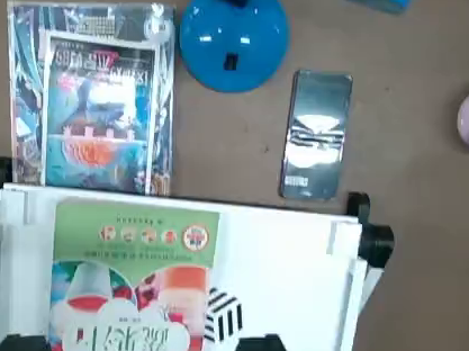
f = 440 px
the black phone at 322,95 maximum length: 16cm
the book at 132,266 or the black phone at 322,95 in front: the book
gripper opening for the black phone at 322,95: 8cm
